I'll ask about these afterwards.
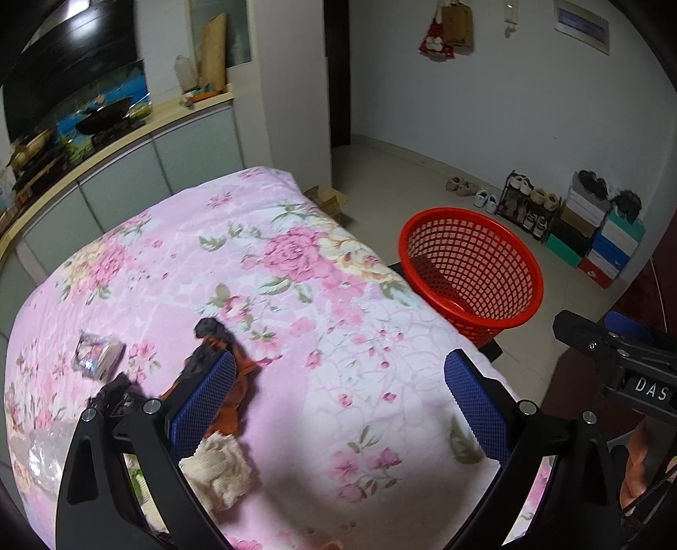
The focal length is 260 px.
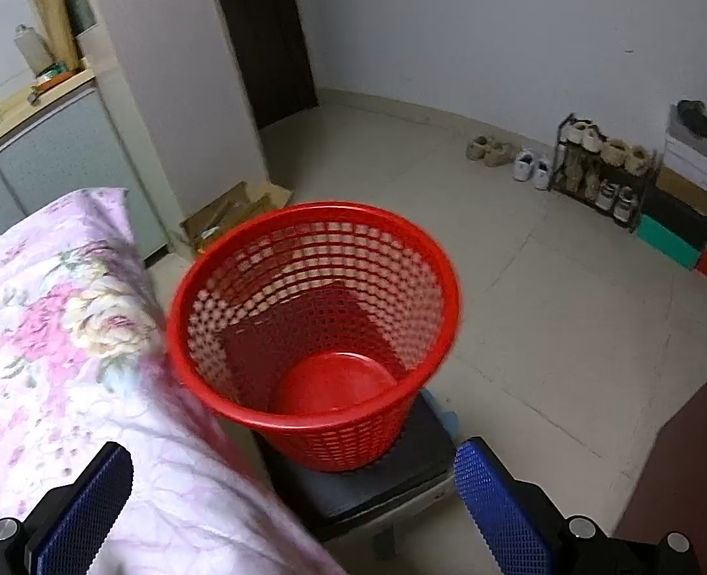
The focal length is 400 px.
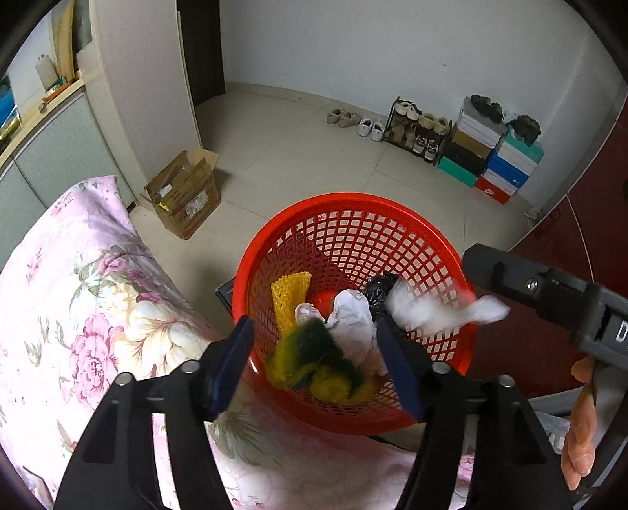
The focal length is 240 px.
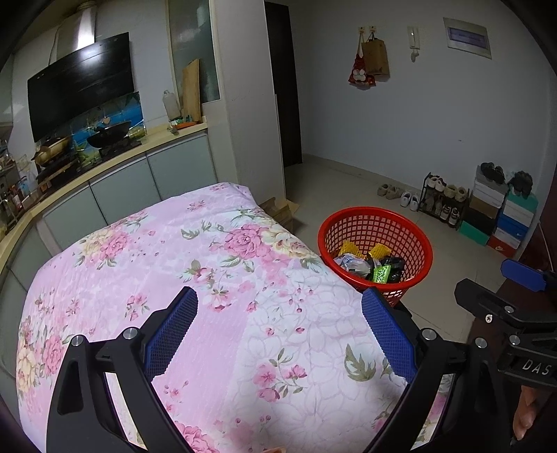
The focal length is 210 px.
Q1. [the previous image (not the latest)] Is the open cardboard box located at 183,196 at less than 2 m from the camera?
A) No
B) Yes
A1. B)

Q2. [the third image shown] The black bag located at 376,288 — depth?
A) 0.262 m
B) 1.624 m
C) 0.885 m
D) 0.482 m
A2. A)

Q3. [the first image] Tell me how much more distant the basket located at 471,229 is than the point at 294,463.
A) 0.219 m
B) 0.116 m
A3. A)

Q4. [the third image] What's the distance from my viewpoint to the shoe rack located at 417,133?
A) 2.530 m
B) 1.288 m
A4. B)

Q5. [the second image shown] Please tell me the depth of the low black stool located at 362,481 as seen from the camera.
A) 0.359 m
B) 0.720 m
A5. A)

